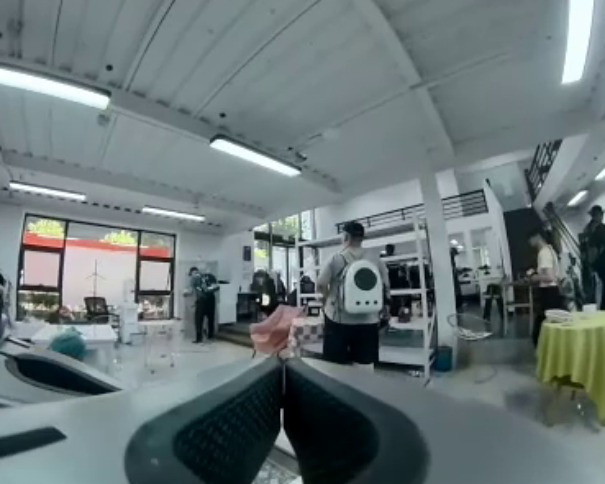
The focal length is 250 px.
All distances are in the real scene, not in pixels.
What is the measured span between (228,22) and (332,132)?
4.539 ft

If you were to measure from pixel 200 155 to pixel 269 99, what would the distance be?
4.561ft

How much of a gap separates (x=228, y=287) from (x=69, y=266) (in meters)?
3.524

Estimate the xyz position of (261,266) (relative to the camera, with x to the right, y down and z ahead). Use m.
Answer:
(-0.898, 0.545, 5.364)

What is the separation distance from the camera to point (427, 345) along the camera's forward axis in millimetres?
2615

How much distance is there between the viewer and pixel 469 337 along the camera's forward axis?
7.988ft

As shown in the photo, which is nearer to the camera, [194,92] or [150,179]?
[194,92]

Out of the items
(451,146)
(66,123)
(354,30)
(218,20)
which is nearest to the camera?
(218,20)

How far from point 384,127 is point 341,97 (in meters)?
0.761

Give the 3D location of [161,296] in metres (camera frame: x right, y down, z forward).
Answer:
(-3.071, 1.203, 4.845)

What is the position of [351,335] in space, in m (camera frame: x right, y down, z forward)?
(0.412, 0.770, 1.964)

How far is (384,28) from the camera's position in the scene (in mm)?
1308

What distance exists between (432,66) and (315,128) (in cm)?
138.4

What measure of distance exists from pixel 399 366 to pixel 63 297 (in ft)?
20.424

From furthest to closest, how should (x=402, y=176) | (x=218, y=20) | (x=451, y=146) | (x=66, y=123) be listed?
(x=402, y=176) > (x=451, y=146) > (x=66, y=123) > (x=218, y=20)

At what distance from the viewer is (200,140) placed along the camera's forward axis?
2.399 meters

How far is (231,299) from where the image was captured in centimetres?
519.5

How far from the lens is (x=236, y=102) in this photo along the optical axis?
7.144 feet

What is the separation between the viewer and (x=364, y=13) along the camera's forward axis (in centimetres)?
120.3

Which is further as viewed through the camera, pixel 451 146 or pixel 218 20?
pixel 451 146

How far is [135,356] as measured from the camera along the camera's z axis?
11.356ft

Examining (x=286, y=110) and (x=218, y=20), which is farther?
(x=286, y=110)

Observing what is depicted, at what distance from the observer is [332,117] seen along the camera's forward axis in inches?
98.98
